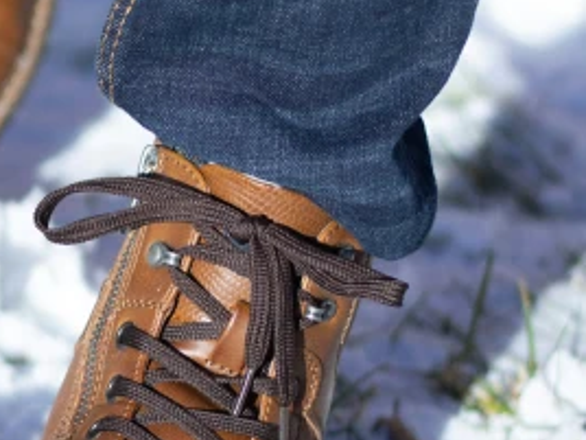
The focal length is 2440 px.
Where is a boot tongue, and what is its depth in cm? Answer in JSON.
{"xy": [221, 274], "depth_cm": 83.9}
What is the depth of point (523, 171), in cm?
121.4
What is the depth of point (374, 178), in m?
0.81
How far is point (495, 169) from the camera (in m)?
1.20
